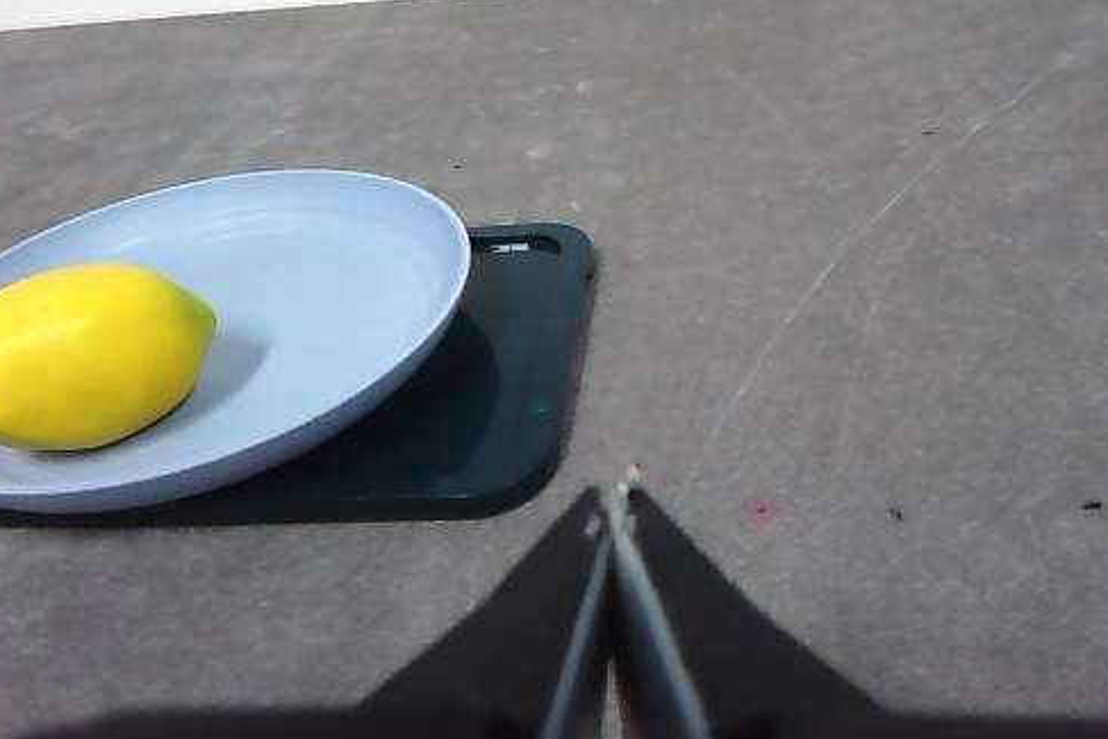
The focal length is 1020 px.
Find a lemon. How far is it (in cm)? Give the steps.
Location: (76, 353)
Endpoints: (70, 267), (70, 449)
Size in the image = 449 - 267 = 182 px
True size: about 5.7 cm
Depth = focal length * true size / size in the image = 1020 * 5.7 / 182 = 31.9 cm
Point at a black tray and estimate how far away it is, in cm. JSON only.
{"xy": [465, 442], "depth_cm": 32.1}
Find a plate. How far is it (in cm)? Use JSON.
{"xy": [328, 271], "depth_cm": 40.7}
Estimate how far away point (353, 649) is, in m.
0.27
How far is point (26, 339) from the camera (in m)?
0.30
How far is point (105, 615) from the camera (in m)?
0.28
